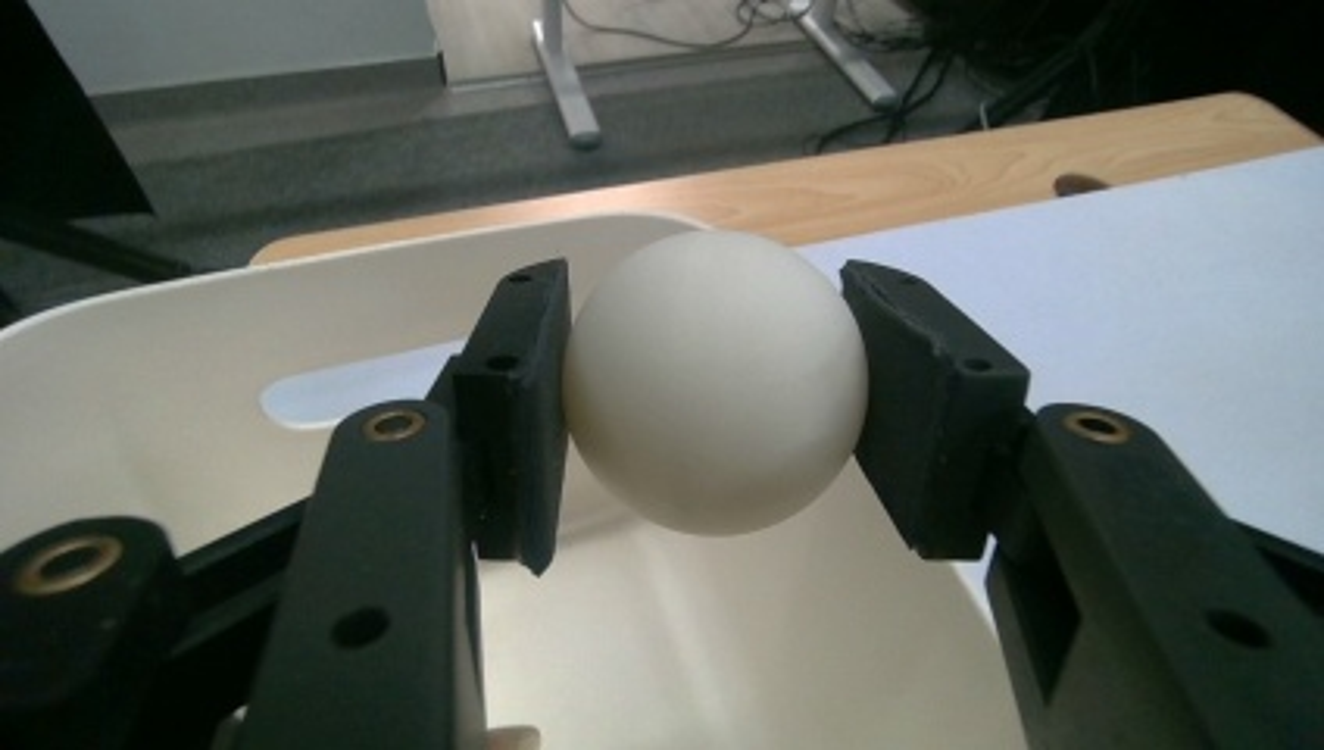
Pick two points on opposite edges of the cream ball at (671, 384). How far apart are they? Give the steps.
Actual span ≈ 4.4 cm
Edge pixels: (566, 384), (866, 384)
Span in pixels = 866 − 566 = 300 px
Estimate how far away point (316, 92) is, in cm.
161.4
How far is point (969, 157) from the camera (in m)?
0.506
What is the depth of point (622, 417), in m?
0.093
